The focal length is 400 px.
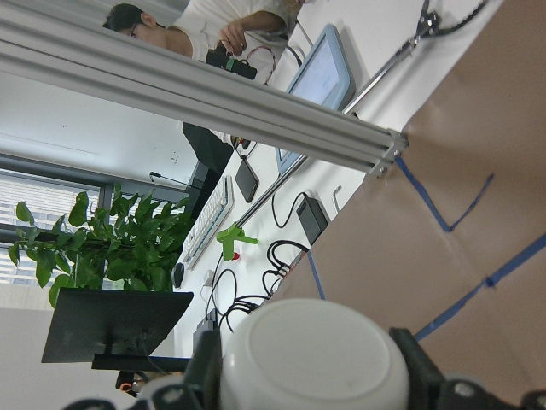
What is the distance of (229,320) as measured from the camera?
106.8 centimetres

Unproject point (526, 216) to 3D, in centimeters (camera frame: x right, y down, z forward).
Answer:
(24.8, 1.1, 38.9)

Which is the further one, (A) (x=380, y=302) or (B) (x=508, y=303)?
(A) (x=380, y=302)

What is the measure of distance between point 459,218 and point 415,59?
336 millimetres

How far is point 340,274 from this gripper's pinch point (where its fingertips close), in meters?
0.474

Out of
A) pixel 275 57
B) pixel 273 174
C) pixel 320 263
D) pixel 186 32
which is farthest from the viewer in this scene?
pixel 186 32

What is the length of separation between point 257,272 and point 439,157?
64.4cm

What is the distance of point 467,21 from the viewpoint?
1.881 ft

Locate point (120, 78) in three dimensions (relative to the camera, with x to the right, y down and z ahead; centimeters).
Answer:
(-15.2, -12.5, 39.2)

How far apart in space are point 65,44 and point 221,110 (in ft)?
0.525

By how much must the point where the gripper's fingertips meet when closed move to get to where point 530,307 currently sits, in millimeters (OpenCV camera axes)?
(228, 38, 211)

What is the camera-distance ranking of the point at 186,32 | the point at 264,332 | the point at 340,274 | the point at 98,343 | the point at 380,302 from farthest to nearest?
the point at 186,32
the point at 98,343
the point at 340,274
the point at 380,302
the point at 264,332

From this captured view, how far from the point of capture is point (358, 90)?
79.1cm

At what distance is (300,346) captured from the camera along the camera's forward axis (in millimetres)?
129

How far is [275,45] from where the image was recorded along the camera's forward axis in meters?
1.356

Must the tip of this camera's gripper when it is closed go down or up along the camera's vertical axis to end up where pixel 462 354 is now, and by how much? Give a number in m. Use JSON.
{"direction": "down", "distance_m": 0.102}

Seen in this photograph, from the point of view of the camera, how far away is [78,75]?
1.252ft

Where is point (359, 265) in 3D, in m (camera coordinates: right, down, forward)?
(0.126, 0.089, 0.588)

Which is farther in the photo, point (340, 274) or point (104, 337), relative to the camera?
point (104, 337)

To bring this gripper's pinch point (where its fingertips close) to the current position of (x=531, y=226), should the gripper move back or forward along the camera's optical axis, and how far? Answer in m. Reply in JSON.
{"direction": "forward", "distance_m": 0.223}

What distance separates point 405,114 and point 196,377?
0.633 meters

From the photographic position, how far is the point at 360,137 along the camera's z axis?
51.3 centimetres

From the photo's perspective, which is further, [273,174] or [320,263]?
[273,174]

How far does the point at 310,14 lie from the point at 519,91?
74.9 centimetres

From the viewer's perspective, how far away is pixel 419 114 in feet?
1.748

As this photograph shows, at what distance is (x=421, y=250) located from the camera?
495 mm

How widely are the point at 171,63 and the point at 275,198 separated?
0.645m
